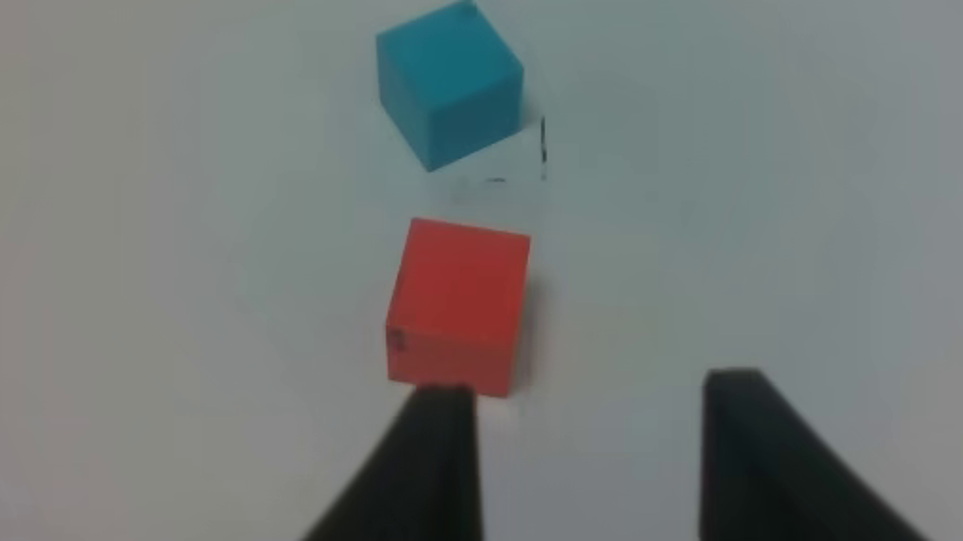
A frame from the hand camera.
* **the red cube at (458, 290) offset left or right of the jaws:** 22mm to the left.
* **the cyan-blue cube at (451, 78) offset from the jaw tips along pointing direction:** 295mm.
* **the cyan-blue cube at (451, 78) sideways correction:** 26mm to the left.
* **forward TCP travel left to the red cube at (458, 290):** 220mm.
